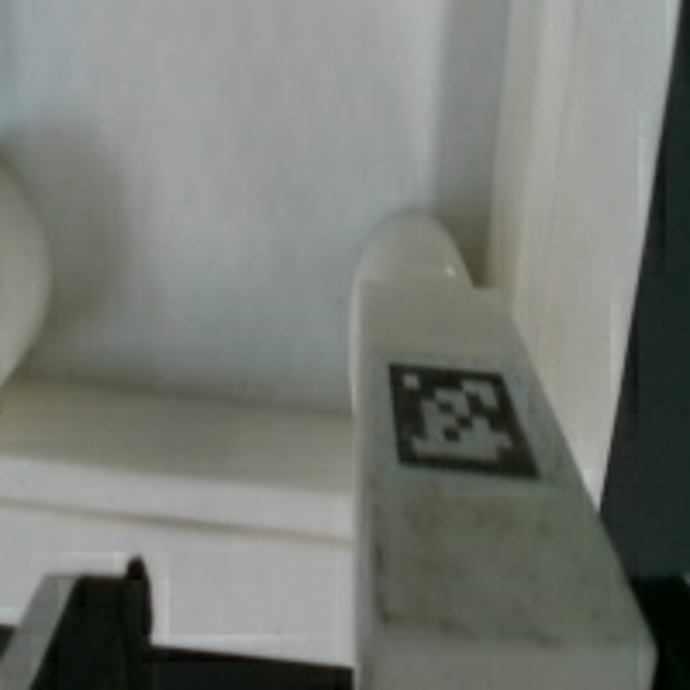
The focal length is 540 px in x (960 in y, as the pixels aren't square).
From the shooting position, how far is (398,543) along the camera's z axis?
6.8 cm

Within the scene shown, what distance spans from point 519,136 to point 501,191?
1.2 centimetres

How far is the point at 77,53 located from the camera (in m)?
0.135

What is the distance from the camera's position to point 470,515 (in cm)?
7.2

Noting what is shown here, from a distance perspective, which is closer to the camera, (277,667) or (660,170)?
(660,170)

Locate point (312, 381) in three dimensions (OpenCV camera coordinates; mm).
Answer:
(-9, 6, 154)

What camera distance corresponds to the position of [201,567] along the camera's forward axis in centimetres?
13.6

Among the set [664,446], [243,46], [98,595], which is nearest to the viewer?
[98,595]

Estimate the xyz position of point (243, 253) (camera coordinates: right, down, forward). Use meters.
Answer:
(-0.027, -0.014, 0.146)

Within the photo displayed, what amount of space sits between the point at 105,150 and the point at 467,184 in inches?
3.70

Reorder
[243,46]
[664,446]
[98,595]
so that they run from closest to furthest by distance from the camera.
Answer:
[98,595]
[243,46]
[664,446]

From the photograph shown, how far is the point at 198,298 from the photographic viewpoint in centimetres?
14.8

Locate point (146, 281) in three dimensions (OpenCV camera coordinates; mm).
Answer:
(-54, -10, 147)

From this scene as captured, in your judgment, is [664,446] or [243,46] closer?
[243,46]

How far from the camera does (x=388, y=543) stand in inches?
2.68

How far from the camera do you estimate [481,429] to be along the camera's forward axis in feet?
0.279

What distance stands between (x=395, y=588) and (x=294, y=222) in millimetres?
90

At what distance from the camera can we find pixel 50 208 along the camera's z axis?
0.143 meters

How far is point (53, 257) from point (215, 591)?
0.218 feet

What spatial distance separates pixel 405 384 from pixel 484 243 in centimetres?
6.3

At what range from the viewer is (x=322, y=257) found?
147 millimetres

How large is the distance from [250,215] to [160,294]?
0.092ft

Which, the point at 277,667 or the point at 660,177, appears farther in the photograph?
the point at 277,667
